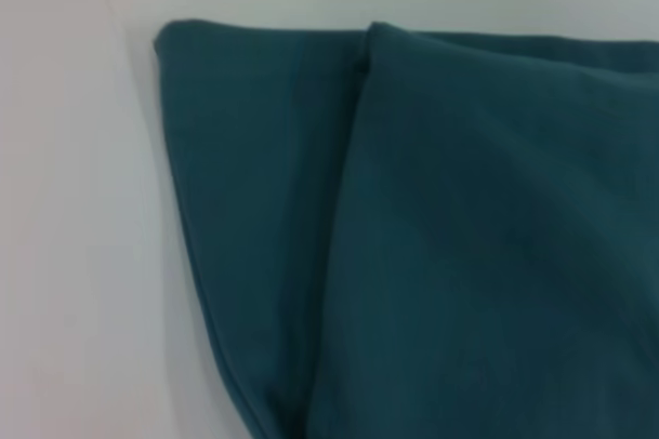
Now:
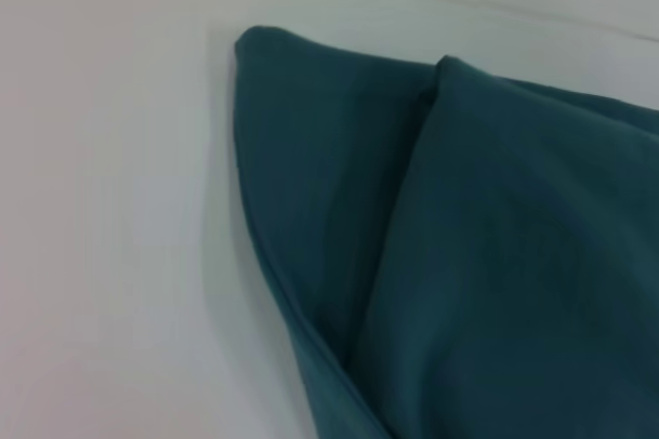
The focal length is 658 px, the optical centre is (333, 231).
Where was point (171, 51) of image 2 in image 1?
[98, 40]
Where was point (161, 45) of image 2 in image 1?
[88, 35]
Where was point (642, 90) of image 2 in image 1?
[589, 21]
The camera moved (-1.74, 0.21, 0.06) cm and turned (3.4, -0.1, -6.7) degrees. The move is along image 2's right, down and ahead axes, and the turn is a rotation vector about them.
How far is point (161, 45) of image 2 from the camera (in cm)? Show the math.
Same point in image 1: (88, 35)
Lens distortion: small
Without the rotation = (88, 35) rotated by (-3.4, 0.1, 6.7) degrees = (115, 50)
Disparity in x = 115 - 161 = -46 px
Pixels from centre = 115 - 333 = -218 px
Depth = (focal length * move right - pixels from centre * move ahead) / disparity = (658 * (-1.74) - (-218) * 0.06) / (-46) = (-1144.92 - (-13.08)) / (-46) = -1131.84 / (-46) = 24.6 cm
